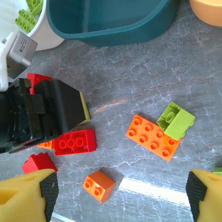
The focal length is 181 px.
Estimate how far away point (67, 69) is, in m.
0.297
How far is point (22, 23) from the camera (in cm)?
32.9
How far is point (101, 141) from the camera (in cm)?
26.4
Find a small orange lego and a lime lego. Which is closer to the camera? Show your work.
Small orange lego: pixel (98, 185), depth: about 23.0 cm
Lime lego: pixel (176, 120), depth: about 18.6 cm
Depths: 18.6 < 23.0
Closer to the camera: lime lego
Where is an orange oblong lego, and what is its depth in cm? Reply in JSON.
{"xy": [152, 137], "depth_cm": 22.1}
